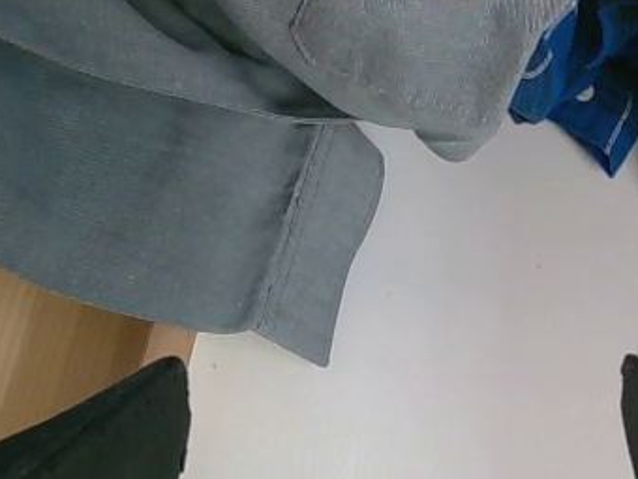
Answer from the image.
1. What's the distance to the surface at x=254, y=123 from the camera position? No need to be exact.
Approx. 29 centimetres
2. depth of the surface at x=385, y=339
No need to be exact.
Approx. 34 centimetres
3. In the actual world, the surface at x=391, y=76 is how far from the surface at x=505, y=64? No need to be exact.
Approx. 4 centimetres
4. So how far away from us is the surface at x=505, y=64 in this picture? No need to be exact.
Approx. 23 centimetres
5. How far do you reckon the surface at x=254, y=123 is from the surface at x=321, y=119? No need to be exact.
Approx. 3 centimetres
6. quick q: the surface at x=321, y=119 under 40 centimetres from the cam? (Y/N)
Y
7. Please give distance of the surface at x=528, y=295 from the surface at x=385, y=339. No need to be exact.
Approx. 8 centimetres
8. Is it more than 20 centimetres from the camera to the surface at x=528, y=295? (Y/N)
Y
